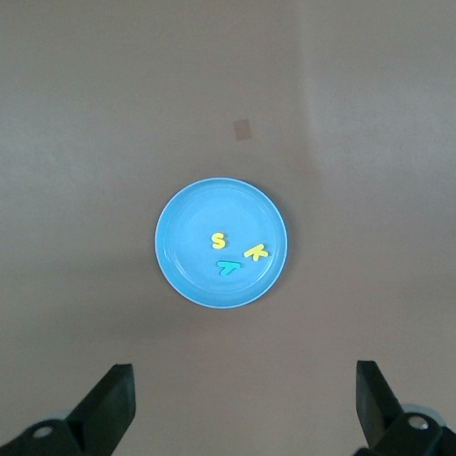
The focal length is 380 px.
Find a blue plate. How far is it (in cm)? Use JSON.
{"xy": [214, 225], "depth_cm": 57.6}
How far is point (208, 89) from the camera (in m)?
0.559
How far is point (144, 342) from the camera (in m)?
0.606
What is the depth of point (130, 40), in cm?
55.1
